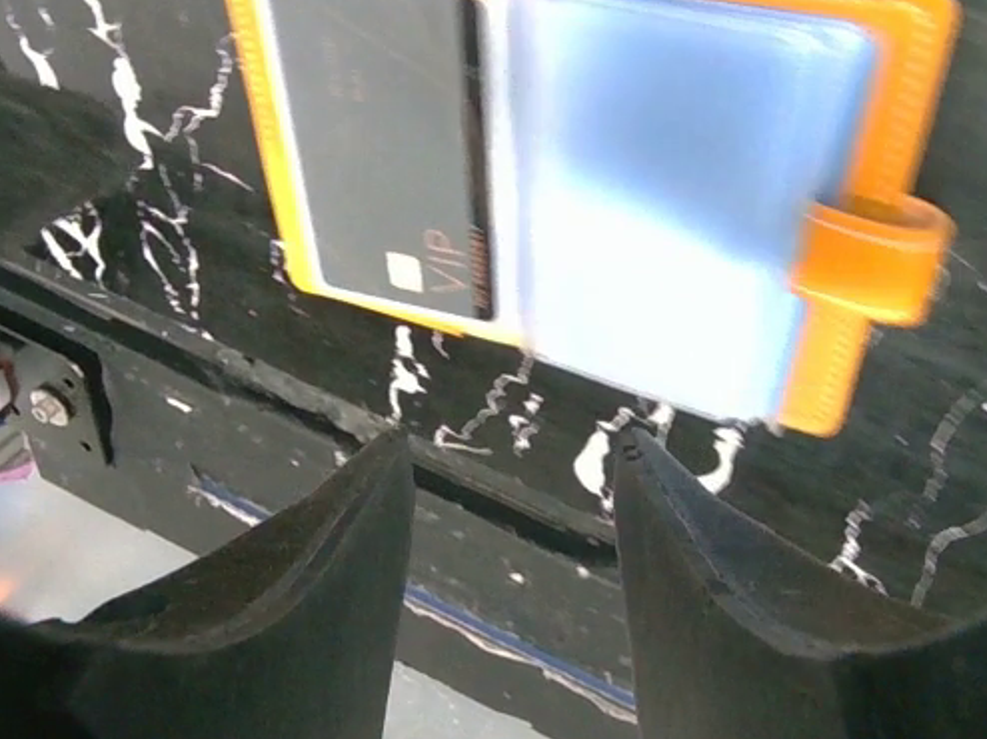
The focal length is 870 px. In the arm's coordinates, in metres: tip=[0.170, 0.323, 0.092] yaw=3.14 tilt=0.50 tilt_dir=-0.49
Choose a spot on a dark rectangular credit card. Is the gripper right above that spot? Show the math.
Dark rectangular credit card: pixel (382, 126)
Spot straight below the gripper: (634, 260)
Error right in the image ≈ -0.065 m
Error up in the image ≈ 0.020 m
Image right, in the arm's axes = (cos(yaw), sin(yaw)) = (cos(3.14), sin(3.14)) = (-1.000, 0.002)
Image up, in the arm's axes = (-sin(yaw), cos(yaw)) = (-0.002, -1.000)
Move = error right × image right + error up × image up = -0.065 × (-1.000, 0.002) + 0.020 × (-0.002, -1.000) = (0.065, -0.020) m
New position = tip + move = (0.170, 0.323) + (0.065, -0.020) = (0.235, 0.303) m
Distance to move = √(0.065² + (-0.020)²) = 0.068 m
Lined up (within 0.02 m)? 0.068 ≥ 0.02, so no
